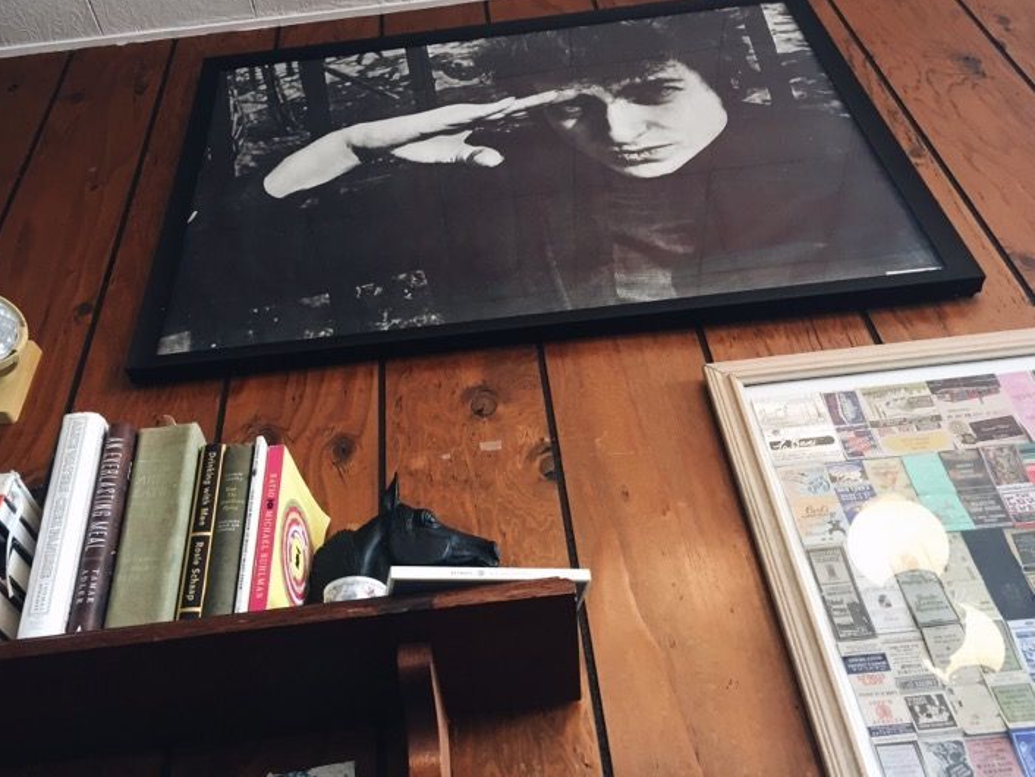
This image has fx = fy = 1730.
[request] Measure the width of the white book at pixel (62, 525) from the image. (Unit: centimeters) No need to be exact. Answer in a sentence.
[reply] Width-wise, the white book at pixel (62, 525) comes in at 5 centimeters.
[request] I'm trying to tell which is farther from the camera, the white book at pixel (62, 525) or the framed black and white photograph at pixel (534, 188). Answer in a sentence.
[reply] Of the white book at pixel (62, 525) and the framed black and white photograph at pixel (534, 188), the more distant from the viewpoint is the framed black and white photograph.
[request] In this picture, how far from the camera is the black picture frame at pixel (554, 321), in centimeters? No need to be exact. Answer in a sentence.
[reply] The depth of the black picture frame at pixel (554, 321) is 206 centimeters.
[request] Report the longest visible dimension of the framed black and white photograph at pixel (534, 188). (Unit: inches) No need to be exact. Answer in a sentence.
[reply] A ruler laid along the framed black and white photograph at pixel (534, 188) would read about 37 inches.
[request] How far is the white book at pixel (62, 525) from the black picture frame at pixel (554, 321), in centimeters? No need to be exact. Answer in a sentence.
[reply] The vector from the white book at pixel (62, 525) to the black picture frame at pixel (554, 321) has a length of 63 centimeters.
